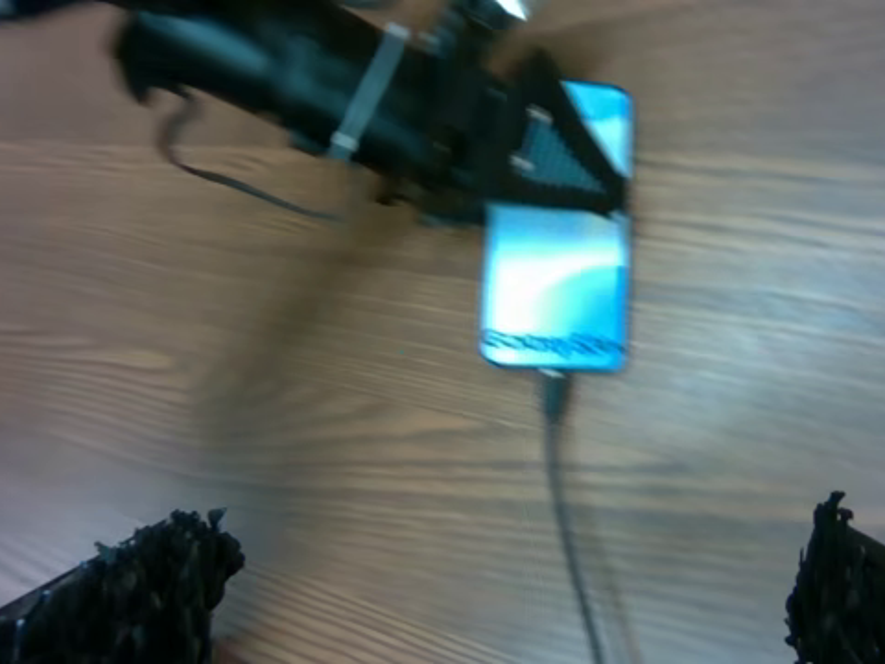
Input: How far is the phone from me, looking through this camera?
Output: 0.310m
Input: The phone, relative to the gripper: left side or right side?
Output: right
